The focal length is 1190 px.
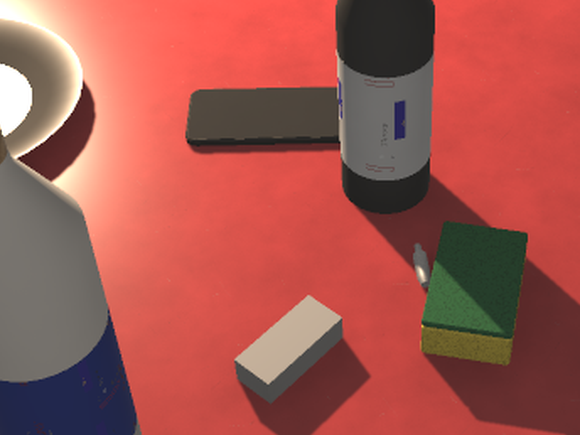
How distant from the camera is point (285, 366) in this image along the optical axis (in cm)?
87.2

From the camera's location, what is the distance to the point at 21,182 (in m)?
0.654

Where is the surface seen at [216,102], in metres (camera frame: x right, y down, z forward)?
(-0.067, -0.106, 1.101)

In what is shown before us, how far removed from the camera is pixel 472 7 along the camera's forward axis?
1194mm

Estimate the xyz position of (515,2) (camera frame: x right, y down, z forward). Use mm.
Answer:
(230, -221, 1196)

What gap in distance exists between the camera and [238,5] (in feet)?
3.982

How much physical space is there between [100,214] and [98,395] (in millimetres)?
291

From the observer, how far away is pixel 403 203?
0.997 m

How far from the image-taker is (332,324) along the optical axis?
895mm

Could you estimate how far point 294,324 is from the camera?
898mm

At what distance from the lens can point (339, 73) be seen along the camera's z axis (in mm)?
926

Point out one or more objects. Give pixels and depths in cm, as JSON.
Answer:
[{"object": "bottle", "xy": [385, 59], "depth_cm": 88.1}]
